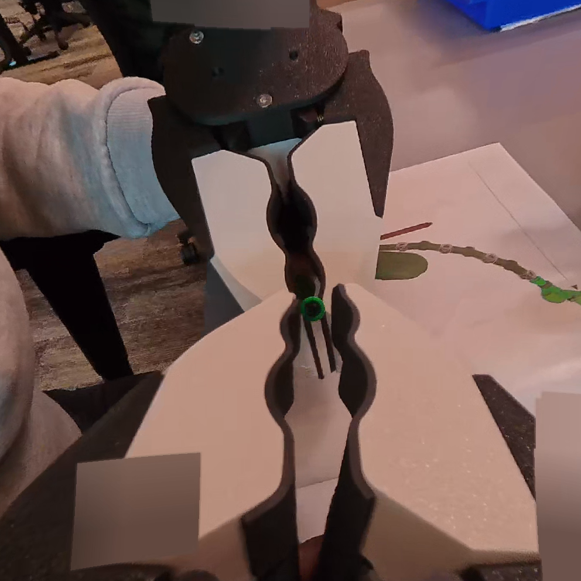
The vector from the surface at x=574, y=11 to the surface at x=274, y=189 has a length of seventeen inches.
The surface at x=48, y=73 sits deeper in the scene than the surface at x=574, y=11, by one hundred seventeen inches.
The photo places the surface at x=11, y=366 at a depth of eight inches.
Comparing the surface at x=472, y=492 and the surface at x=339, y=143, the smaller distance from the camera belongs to the surface at x=472, y=492.
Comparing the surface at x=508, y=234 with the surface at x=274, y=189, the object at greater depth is the surface at x=508, y=234.
